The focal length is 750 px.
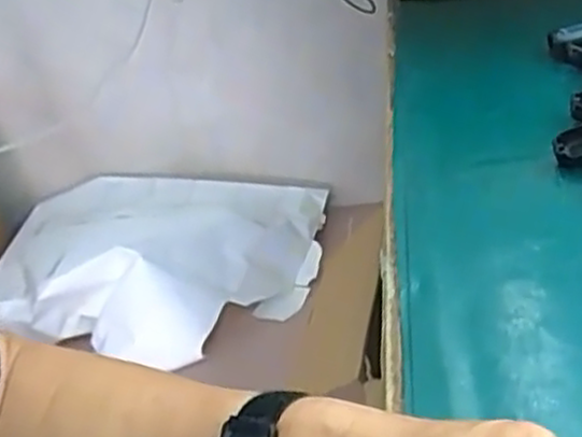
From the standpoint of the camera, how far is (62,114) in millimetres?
1835

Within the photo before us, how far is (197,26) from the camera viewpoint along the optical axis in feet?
5.641

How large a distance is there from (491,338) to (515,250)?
3.14 inches

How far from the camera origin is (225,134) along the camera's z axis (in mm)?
1867

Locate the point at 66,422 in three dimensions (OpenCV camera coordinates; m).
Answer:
(-0.094, 0.091, 0.384)

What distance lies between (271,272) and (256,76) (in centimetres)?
43.3

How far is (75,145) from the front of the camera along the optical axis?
2.019 meters

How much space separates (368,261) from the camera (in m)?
1.686

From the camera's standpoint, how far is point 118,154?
1.984 m

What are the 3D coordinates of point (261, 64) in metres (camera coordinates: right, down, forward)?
(-0.048, -0.336, 1.713)

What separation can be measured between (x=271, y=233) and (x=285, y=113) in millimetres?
271

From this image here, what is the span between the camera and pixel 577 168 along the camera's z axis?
0.521m

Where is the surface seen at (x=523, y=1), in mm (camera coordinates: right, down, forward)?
(264, -249, 822)

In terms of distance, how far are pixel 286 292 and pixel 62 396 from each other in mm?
1287

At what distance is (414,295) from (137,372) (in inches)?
6.41

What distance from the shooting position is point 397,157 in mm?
587

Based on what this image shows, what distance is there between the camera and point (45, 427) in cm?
38.5
